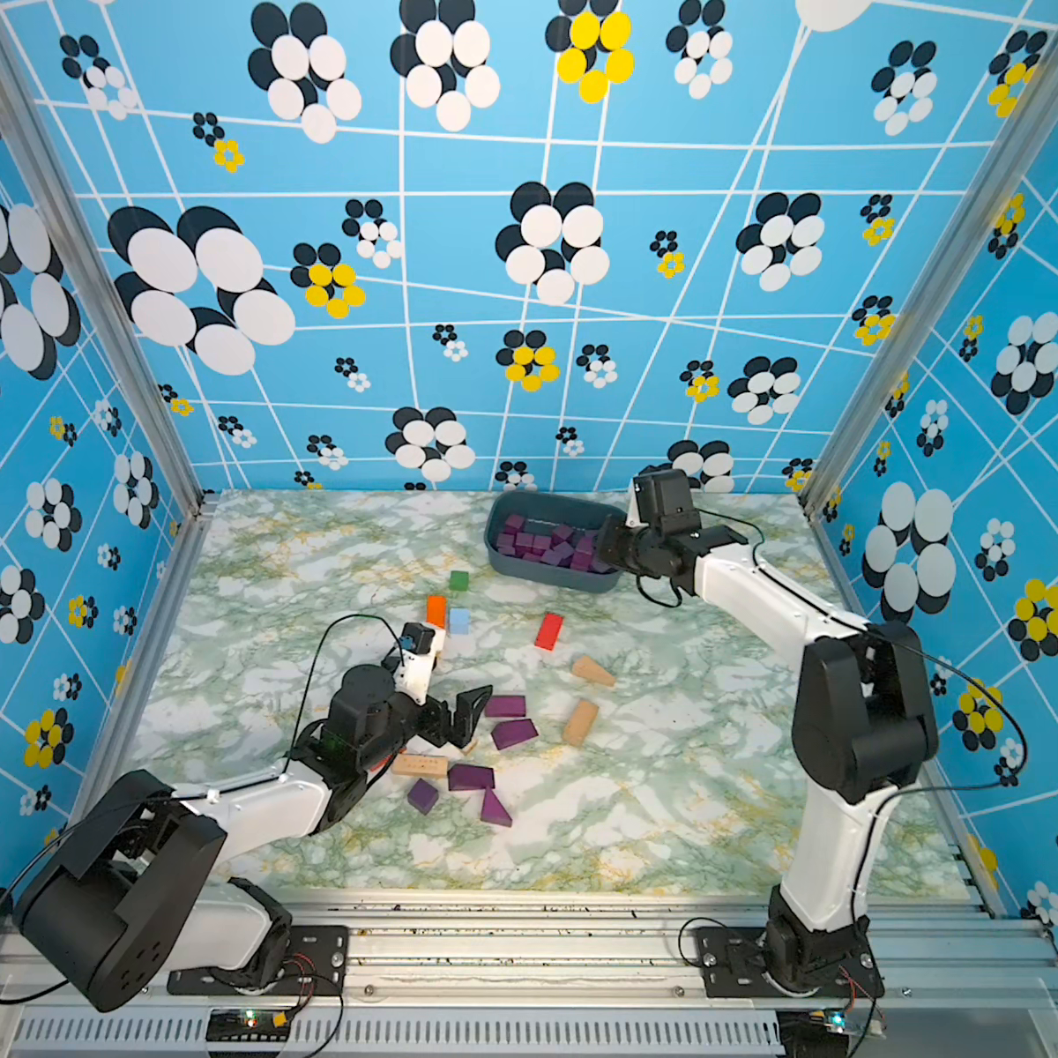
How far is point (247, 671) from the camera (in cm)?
100.4
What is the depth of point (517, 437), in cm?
117.1
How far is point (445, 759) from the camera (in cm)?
90.7
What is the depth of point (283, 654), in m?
1.023
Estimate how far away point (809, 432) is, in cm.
115.4
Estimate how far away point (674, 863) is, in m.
0.824
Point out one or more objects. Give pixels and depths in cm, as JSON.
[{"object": "red brick", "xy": [550, 624], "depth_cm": 104.9}, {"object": "purple cube", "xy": [423, 797], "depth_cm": 86.3}, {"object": "purple triangle block", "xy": [494, 811], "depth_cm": 84.5}]
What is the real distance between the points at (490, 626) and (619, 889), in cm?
41.7
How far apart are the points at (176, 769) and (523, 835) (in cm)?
48.5
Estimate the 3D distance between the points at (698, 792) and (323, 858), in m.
0.507
